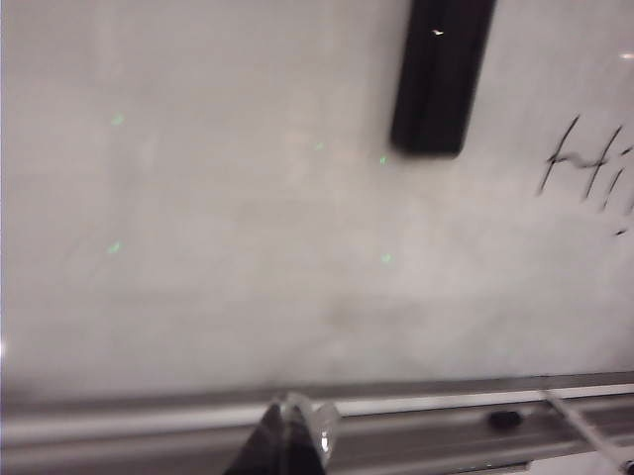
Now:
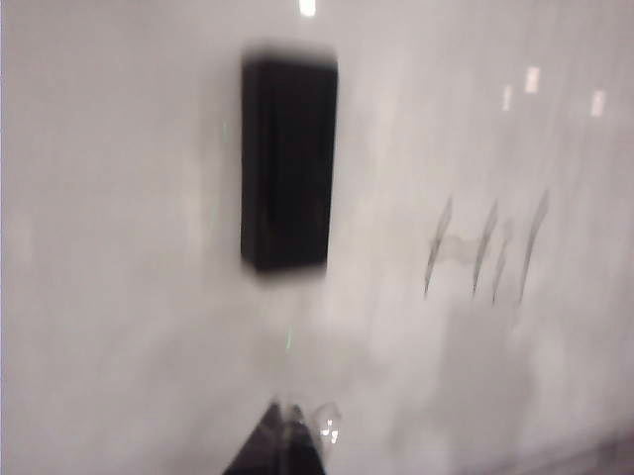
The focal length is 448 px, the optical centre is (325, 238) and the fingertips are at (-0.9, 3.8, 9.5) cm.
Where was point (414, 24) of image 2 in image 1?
out of view
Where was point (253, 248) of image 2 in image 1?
[404, 128]
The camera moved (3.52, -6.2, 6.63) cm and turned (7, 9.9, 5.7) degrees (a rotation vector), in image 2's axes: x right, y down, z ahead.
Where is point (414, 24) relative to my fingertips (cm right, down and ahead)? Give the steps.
Match in image 1: out of view, so can't triangulate
Depth ≈ 28.7 cm
Right of the camera = (x - centre x) · depth / focal length = (414 - 325) · 28.7 / 448 = 5.7 cm
Down from the camera = (y - centre y) · depth / focal length = (24 - 238) · 28.7 / 448 = -13.7 cm
Offset = (right, down, depth) - fingertips = (5.7, -13.7, 28.7) - (-0.9, 3.8, 9.5) = (6.6, -17.5, 19.2) cm
Would closing now pinch that exact spot? no
